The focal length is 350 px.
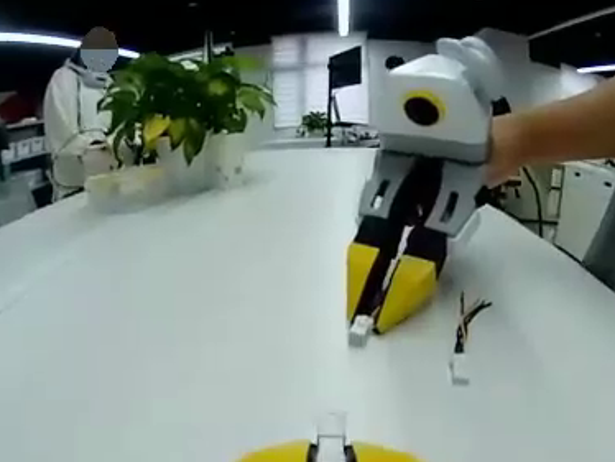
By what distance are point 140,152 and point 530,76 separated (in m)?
5.57

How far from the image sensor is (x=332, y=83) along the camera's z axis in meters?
3.08

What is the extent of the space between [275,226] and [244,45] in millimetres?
5724

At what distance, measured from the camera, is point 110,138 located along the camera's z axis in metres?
0.67

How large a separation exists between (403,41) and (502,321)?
18.953 ft

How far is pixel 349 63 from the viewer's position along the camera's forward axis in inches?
114.02

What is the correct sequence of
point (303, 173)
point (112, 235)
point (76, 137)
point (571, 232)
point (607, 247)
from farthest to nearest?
point (571, 232), point (76, 137), point (303, 173), point (112, 235), point (607, 247)

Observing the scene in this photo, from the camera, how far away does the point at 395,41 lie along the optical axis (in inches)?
191.93

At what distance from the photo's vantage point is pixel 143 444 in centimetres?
11.8

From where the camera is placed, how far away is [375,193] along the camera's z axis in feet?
0.77

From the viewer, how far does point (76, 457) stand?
10.5 centimetres

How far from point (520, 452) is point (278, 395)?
11.3cm

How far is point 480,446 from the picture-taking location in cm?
10.7

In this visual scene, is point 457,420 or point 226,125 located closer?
point 457,420

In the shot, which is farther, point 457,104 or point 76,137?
point 76,137

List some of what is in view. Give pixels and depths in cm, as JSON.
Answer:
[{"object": "small white JST connector", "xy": [331, 448], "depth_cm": 10.5}]

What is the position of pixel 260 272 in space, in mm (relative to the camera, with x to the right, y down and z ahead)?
(-40, 34, 293)

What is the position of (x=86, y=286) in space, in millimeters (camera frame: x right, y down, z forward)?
(-216, 45, 285)
